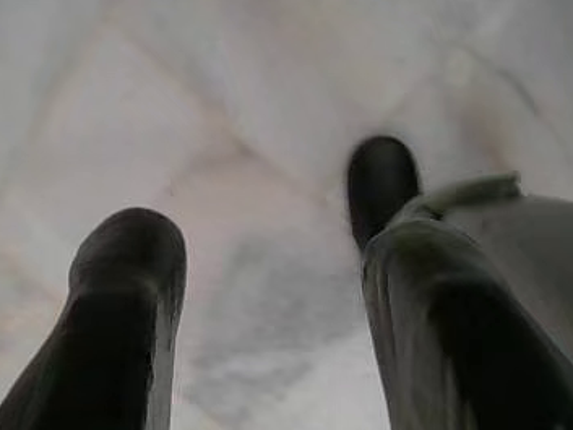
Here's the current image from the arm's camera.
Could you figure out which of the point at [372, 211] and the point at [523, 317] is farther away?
the point at [372, 211]
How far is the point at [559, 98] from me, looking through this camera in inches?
approx. 24.8 in
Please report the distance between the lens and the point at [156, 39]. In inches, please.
approx. 24.1 in
